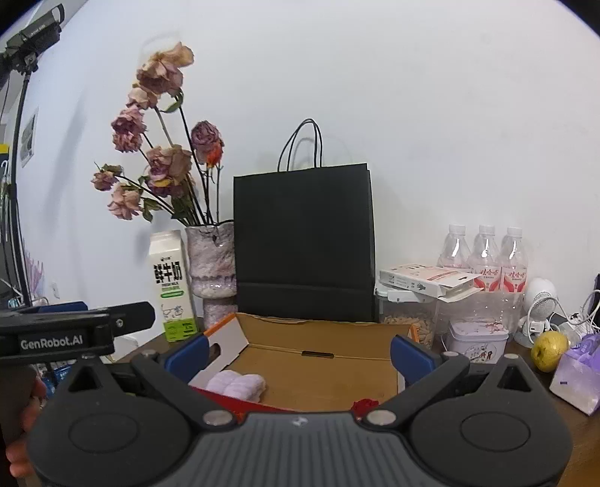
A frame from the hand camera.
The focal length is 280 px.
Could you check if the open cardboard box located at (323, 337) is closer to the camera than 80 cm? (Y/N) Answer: Y
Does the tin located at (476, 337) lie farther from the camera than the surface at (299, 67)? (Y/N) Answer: N
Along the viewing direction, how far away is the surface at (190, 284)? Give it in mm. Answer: Close to 554 mm.
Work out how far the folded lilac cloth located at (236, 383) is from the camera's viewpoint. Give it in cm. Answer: It's 32.1 cm away.
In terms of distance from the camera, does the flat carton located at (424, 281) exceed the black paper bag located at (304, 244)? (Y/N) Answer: N
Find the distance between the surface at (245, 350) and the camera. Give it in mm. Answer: About 507 mm.
